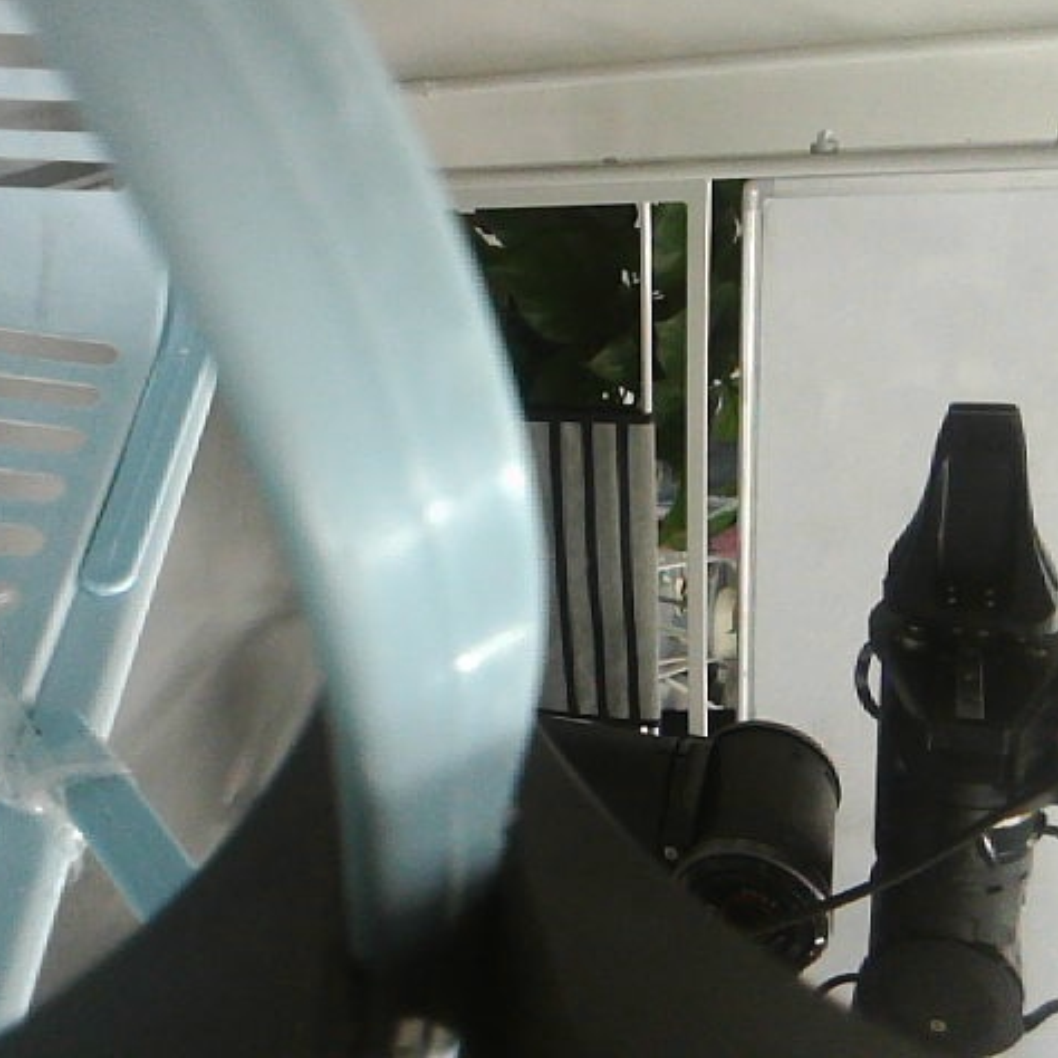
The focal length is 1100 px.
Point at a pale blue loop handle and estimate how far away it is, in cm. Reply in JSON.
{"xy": [244, 103], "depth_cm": 6.4}
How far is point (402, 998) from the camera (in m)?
0.087
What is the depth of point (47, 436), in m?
0.293
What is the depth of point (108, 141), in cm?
6.4
